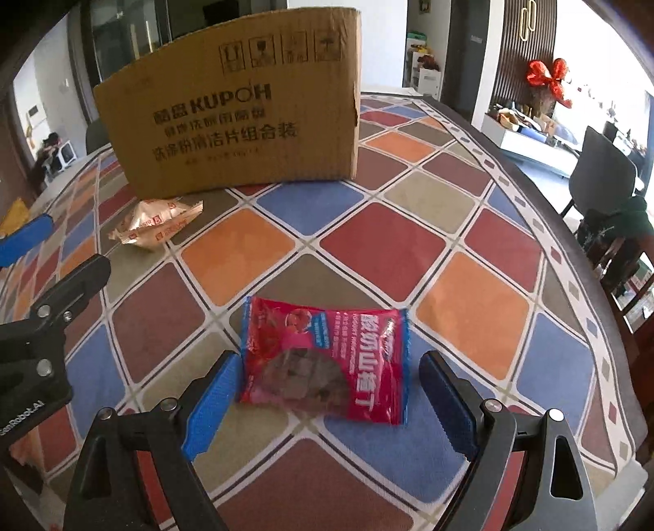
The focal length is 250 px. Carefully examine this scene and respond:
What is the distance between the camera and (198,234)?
17.8 centimetres

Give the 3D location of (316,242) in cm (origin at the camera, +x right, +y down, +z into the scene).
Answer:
(-1.0, -2.6, 16.8)

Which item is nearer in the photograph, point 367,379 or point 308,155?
point 367,379

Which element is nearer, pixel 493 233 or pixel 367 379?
pixel 367 379

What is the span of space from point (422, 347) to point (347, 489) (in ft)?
0.27

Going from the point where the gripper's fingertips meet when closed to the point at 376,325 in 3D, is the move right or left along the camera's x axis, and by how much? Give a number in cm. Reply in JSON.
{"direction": "right", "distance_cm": 2.1}

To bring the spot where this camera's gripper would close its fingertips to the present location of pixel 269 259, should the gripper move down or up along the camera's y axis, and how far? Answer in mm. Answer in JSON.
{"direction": "up", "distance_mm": 50}

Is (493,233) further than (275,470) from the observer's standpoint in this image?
Yes

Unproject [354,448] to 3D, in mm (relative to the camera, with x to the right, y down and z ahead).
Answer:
(11, 75, 94)

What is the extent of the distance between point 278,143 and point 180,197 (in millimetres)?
119

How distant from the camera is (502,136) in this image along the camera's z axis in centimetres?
149.4

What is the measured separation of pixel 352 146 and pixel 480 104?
2.69 m

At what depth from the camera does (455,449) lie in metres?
0.07

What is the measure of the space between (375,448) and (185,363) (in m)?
0.11

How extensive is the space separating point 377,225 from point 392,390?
116 millimetres

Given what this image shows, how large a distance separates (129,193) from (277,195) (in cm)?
22.6

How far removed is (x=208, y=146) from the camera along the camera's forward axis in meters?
0.17

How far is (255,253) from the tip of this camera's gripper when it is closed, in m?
0.08

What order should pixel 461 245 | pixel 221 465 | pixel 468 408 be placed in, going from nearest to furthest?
pixel 468 408 → pixel 221 465 → pixel 461 245

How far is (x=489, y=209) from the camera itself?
0.19m

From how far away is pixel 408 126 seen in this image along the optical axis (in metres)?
0.30

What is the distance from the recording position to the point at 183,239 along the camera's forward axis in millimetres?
176

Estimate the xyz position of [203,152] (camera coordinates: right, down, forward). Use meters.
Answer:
(-0.108, -0.109, 0.174)

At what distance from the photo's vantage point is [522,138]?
1425mm

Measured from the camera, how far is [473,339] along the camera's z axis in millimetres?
124

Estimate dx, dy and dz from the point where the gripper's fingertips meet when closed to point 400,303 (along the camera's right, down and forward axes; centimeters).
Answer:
(3.9, -2.4, 1.0)

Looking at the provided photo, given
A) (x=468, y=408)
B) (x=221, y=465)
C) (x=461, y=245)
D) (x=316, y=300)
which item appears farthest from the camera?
(x=461, y=245)
